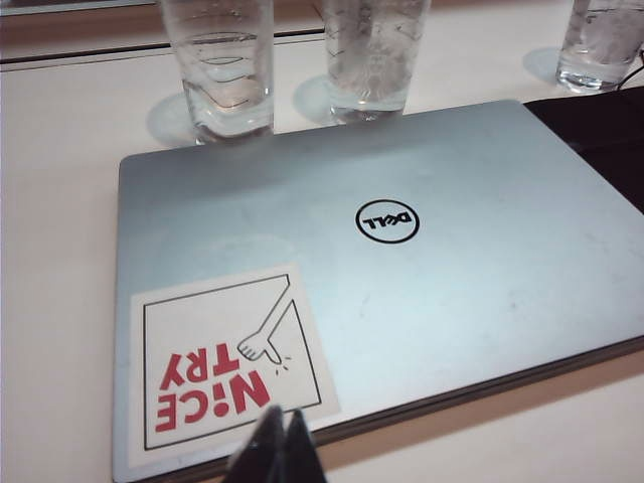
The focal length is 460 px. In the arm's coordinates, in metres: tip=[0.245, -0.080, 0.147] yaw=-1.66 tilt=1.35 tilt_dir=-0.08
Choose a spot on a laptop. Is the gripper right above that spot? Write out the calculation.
Laptop: pixel (403, 273)
Where the gripper would land: below the picture
Offset right in the picture ≈ 0.047 m
Offset up in the picture ≈ 0.138 m
Picture right, in the arm's axes = (cos(yaw), sin(yaw)) = (cos(-1.66), sin(-1.66)) = (-0.089, -0.996)
Picture up, in the arm's axes = (-sin(yaw), cos(yaw)) = (0.996, -0.089)
Move = offset right × picture right + offset up × picture up = 0.047 × (-0.089, -0.996) + 0.138 × (0.996, -0.089) = (0.133, -0.059) m
New position = tip + move = (0.245, -0.080) + (0.133, -0.059) = (0.378, -0.139) m
Length of the move = √(0.133² + (-0.059)²) = 0.145 m
Lined up (within 0.02 m)? 0.145 ≥ 0.02, so no
